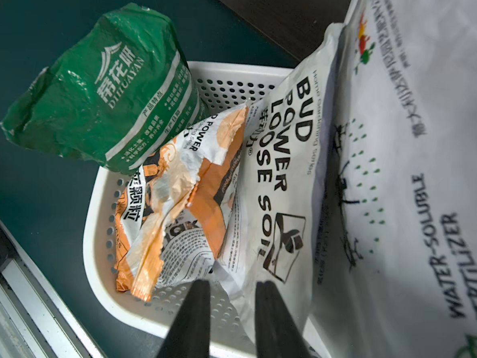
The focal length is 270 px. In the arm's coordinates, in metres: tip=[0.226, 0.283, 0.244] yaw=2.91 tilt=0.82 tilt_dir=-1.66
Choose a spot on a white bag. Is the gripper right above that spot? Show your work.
White bag: pixel (459, 158)
Going straight down, the gripper lands at: (247, 274)
Gap right in the image ≈ 0.067 m
Gap up in the image ≈ 0.038 m
Image right, in the arm's axes = (cos(yaw), sin(yaw)) = (cos(2.91), sin(2.91)) = (-0.973, 0.230)
Image up, in the arm's axes = (-sin(yaw), cos(yaw)) = (-0.230, -0.973)
Move = gap right × image right + gap up × image up = 0.067 × (-0.973, 0.230) + 0.038 × (-0.230, -0.973) = (-0.074, -0.022) m
Goal = tip + move = (0.226, 0.283) + (-0.074, -0.022) = (0.152, 0.261) m
Distance to move = √((-0.074)² + (-0.022)²) = 0.077 m
Lined up (within 0.02 m)? 0.077 ≥ 0.02, so no
